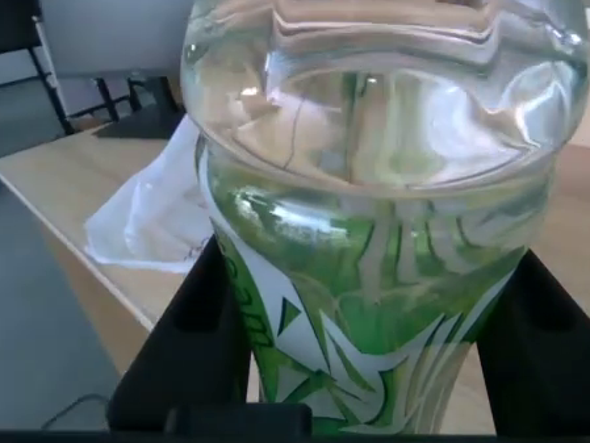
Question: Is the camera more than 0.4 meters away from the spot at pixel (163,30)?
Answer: Yes

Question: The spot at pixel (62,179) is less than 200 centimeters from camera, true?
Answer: Yes

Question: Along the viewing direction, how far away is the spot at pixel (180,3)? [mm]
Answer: 818 millimeters

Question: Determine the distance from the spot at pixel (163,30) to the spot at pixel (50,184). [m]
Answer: 0.368 meters

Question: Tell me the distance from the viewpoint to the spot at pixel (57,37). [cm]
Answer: 99.0 centimeters

